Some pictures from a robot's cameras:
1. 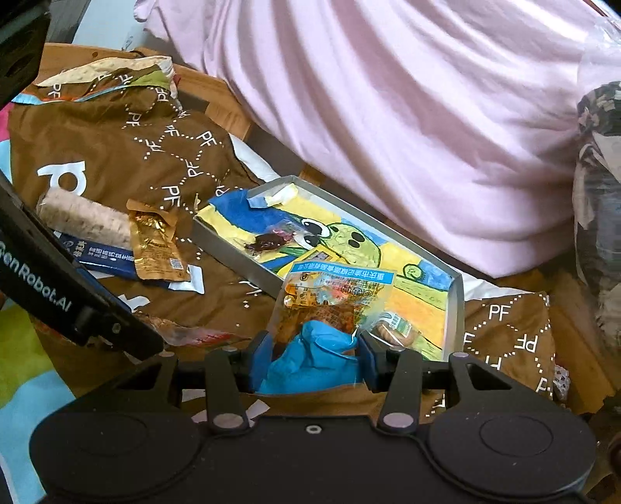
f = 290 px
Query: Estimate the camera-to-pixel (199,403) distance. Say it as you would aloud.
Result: seven inches
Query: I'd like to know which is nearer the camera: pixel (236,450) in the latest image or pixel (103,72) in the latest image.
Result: pixel (236,450) in the latest image
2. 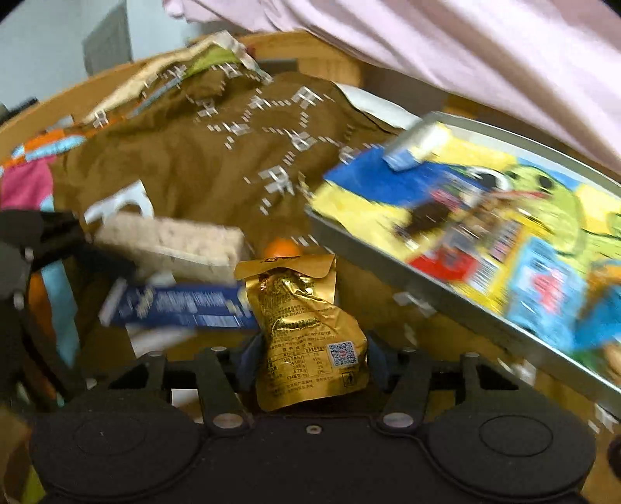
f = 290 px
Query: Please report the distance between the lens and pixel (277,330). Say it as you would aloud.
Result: five inches
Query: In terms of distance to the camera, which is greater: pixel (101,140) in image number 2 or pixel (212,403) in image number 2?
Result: pixel (101,140) in image number 2
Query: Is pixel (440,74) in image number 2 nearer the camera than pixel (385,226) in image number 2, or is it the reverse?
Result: pixel (385,226) in image number 2
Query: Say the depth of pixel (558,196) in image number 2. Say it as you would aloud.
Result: nine inches
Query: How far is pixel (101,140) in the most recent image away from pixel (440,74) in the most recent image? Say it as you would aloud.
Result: seventeen inches
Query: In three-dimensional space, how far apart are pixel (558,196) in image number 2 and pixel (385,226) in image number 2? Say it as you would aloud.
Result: eight inches
